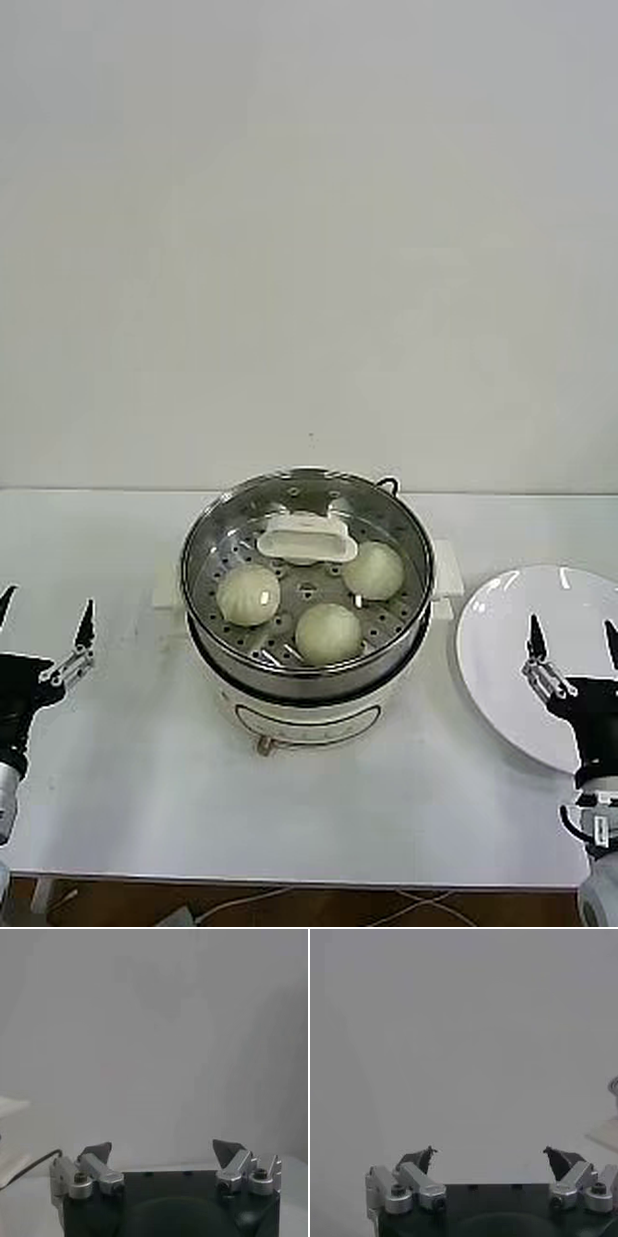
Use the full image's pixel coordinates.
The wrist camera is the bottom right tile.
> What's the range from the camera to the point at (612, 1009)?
From the lens, the point at (612, 1009) is about 21 inches away.
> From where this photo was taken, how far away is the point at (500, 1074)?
From the viewpoint of this photo, the point at (500, 1074) is 22 inches away.
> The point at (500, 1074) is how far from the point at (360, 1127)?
The estimated distance from the point at (500, 1074) to the point at (360, 1127) is 11 inches.
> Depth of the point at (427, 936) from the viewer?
Measured from the camera, the point at (427, 936) is 20 inches away.
